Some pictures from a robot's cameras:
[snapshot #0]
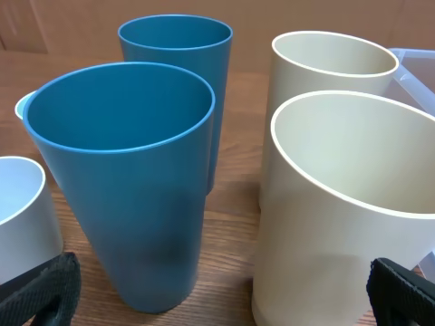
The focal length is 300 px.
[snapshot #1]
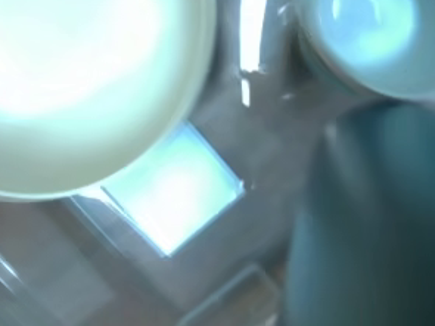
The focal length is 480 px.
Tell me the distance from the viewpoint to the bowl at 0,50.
28 cm
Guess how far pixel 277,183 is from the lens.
31 cm
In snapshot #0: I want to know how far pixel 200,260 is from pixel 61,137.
16 cm
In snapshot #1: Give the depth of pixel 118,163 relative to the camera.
23 cm
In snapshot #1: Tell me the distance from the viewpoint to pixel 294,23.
30 cm
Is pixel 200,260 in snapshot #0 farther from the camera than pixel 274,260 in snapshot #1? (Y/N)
N
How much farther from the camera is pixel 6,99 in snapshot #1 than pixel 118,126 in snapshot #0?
9 cm
